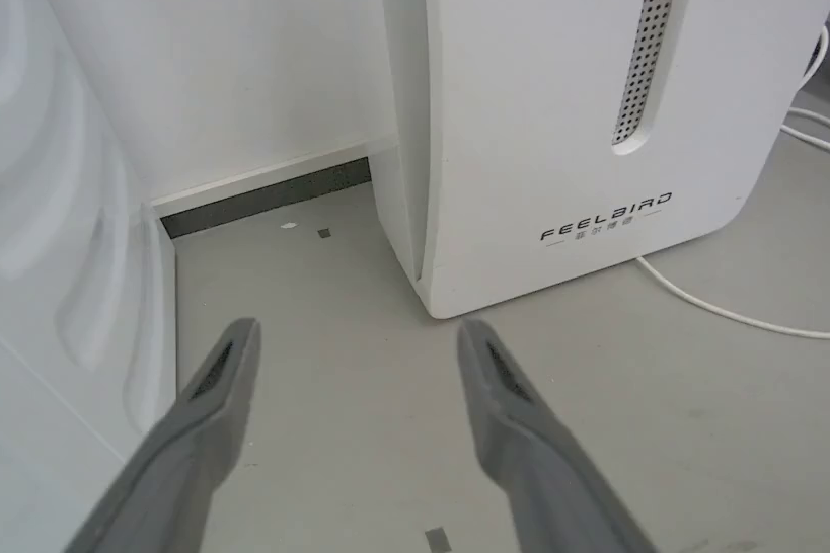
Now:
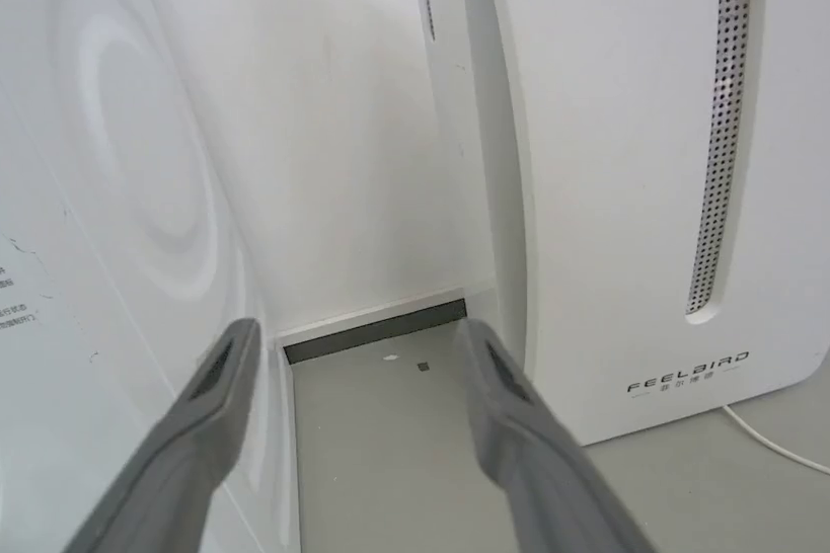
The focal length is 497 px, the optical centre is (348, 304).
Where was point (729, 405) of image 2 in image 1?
[643, 256]
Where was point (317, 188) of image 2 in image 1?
[179, 5]
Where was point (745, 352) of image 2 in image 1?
[668, 194]
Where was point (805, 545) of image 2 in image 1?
[712, 394]
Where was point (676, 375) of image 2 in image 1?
[593, 220]
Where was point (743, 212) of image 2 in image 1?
[689, 0]
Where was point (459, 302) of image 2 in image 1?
[361, 161]
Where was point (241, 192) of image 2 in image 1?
[76, 8]
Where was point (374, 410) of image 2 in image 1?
[268, 283]
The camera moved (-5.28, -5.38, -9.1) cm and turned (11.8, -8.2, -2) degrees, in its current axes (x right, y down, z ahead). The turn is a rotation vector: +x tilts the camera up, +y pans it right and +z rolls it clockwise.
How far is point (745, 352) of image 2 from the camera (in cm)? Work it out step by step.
Same point in image 1: (668, 194)
Lens distortion: too large to triangulate
Depth by eye ≈ 54.0 cm
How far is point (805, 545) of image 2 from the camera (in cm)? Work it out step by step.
Same point in image 1: (712, 394)
Lens distortion: too large to triangulate
Depth by eye ≈ 46.4 cm
